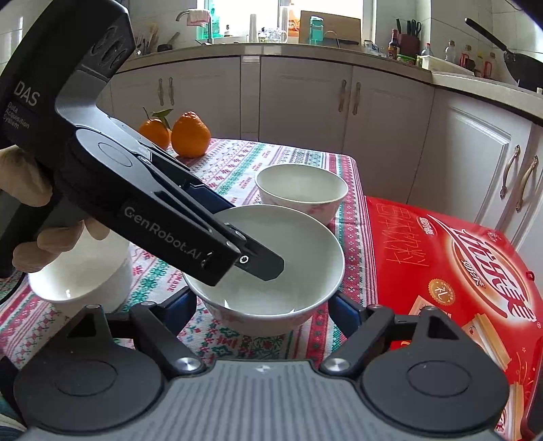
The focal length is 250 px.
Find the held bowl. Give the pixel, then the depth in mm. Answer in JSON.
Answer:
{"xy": [282, 285], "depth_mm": 186}

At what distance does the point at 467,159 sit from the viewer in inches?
22.76

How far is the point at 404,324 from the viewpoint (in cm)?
8.6

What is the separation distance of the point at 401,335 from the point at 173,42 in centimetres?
181.7

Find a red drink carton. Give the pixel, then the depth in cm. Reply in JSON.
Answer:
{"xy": [458, 271], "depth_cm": 25.6}

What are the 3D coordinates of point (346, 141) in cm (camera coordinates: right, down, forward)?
(36.2, -39.7, 100.8)

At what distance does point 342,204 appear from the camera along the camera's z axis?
35.5 cm

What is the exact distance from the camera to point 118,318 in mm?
87

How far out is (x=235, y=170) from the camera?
1.436 feet

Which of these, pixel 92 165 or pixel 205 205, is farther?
pixel 205 205

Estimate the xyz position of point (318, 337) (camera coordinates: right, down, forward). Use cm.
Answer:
(4.4, 8.3, 18.6)

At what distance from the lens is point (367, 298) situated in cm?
21.8

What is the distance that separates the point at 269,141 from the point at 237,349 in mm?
1036

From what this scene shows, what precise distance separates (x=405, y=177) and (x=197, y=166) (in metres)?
0.988

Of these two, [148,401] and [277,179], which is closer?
[148,401]

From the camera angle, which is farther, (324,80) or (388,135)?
(388,135)

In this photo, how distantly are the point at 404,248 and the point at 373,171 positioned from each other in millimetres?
879

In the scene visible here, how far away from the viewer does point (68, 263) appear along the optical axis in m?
0.210

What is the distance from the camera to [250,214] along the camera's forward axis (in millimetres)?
192
